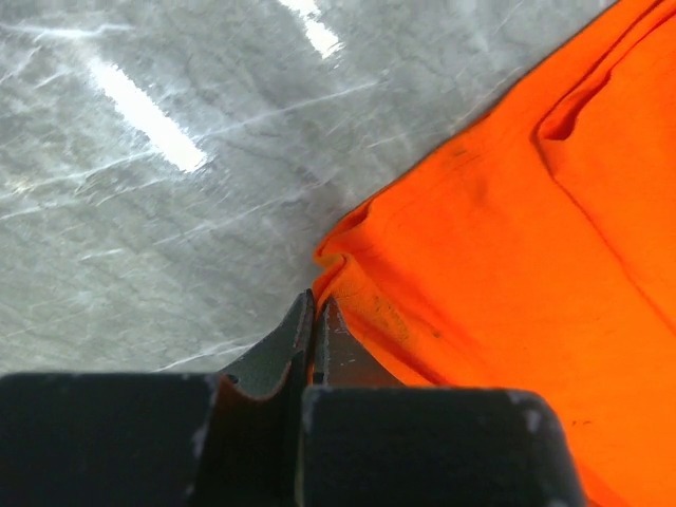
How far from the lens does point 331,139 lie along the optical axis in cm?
17.4

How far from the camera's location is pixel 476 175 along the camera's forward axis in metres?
0.19

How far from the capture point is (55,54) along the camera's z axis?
146mm

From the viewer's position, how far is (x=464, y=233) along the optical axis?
0.655ft

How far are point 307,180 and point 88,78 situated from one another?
0.297 feet

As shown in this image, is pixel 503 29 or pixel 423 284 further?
pixel 423 284

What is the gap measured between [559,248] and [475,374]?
83mm

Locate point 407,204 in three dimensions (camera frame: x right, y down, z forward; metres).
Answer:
(0.032, -0.024, 0.189)

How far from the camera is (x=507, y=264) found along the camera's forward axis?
21.1 cm

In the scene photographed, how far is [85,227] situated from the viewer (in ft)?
0.58

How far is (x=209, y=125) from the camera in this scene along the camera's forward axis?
16.5 centimetres

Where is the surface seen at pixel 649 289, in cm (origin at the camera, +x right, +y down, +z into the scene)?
(17.7, 1.9, 23.1)

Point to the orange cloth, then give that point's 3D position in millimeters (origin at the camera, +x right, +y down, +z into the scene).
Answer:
[507, 211], at (82, -21, 197)

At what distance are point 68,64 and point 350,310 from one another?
0.460 feet

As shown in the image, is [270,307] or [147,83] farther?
[270,307]

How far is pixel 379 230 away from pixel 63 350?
165 mm

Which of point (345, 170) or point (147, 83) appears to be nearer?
point (147, 83)

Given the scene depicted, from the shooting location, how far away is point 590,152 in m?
0.18
